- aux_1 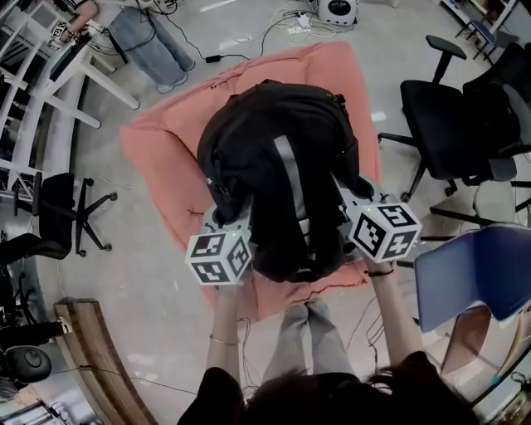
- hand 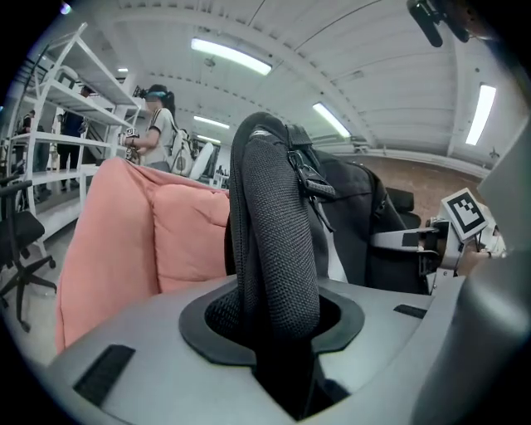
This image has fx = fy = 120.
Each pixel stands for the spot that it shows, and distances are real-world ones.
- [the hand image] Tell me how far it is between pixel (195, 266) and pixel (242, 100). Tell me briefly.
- Just about 398 cm.
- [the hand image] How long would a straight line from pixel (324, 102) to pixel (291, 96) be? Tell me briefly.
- 74 cm
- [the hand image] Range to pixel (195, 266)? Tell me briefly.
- 22 cm.
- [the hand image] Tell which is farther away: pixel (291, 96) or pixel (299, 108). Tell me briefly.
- That's pixel (299, 108).
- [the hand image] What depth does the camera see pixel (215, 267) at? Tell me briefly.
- Around 24 cm.
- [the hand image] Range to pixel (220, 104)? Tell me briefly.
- About 297 cm.
